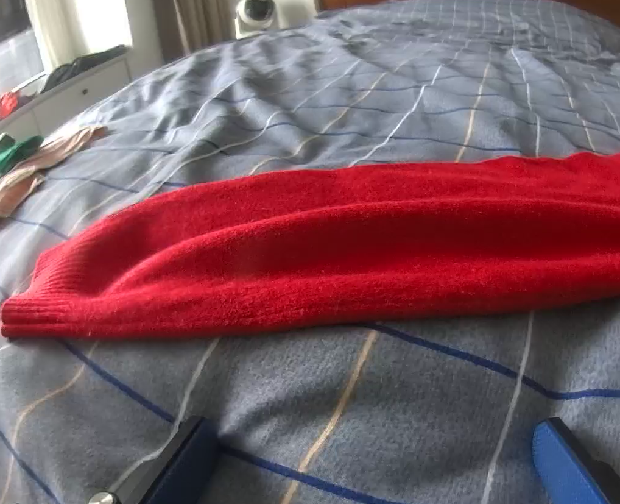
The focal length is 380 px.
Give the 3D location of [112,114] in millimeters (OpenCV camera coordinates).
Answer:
(-279, -199, 447)

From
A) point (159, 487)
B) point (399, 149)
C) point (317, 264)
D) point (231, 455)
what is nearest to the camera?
point (159, 487)

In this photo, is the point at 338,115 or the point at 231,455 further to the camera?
the point at 338,115

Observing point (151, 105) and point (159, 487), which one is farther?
point (151, 105)

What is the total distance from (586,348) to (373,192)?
106 mm

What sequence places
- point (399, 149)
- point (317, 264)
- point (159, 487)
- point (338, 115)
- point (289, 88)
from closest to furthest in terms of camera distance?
point (159, 487) → point (317, 264) → point (399, 149) → point (338, 115) → point (289, 88)

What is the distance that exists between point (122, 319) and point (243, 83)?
0.309 m

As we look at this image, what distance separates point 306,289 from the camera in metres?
0.123

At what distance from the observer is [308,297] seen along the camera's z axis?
0.120m

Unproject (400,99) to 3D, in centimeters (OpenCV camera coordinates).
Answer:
(7.0, -12.9, 28.9)

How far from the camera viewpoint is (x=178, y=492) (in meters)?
0.071

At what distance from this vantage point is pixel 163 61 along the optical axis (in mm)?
1939

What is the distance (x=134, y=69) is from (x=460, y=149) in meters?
2.119

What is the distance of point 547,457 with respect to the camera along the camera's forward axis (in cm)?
6.7

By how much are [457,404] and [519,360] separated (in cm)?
2.5

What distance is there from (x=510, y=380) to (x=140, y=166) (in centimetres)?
26.4

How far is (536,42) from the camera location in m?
0.810

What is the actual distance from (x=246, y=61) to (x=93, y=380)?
1.771 feet

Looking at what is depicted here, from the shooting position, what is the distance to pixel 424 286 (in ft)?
0.377

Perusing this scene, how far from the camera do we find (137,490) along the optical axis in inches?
2.50

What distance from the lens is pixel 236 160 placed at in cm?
22.3

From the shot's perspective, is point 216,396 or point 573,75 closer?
point 216,396

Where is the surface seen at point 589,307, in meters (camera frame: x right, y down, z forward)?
(0.096, 0.016, 0.103)
